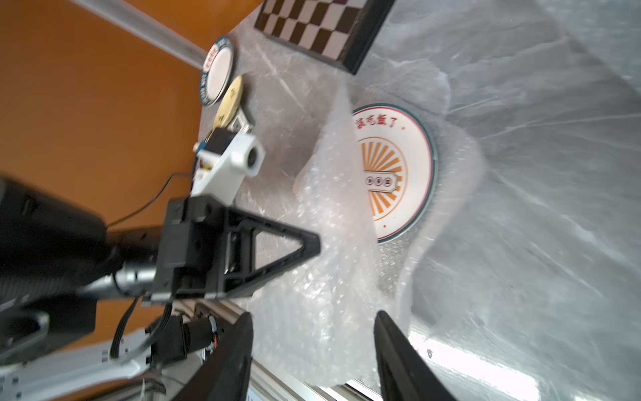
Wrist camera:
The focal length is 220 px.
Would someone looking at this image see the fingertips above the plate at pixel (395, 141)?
no
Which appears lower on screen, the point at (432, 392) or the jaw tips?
the point at (432, 392)
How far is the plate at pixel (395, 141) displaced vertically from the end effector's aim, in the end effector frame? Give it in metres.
up 0.014 metres
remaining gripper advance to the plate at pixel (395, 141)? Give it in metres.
about 0.246 metres
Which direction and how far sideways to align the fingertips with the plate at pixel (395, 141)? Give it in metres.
right 0.108 metres
